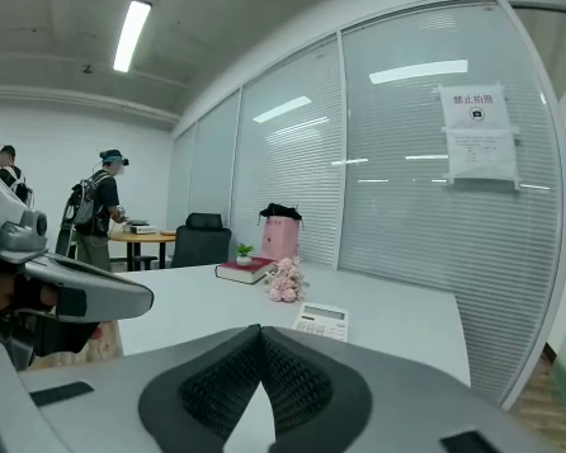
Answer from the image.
Operator: Is the surface at 177,251 nearer than 0.9 m to the camera or not? (Y/N)
Robot: N
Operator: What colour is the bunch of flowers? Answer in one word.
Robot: pink
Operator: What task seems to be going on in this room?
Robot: collecting handheld gripper data at a tabletop
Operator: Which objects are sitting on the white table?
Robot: calculator, flowers, book, potted plant, bag
Operator: Camera-to-yellow table @ 136,239 range? Give it in meters. Answer in a sentence.
Robot: That's 1.48 m.
Operator: Depth of the surface at 371,116 from the viewer? Give it in meters. Answer in a sentence.
Robot: I'd say 0.98 m.
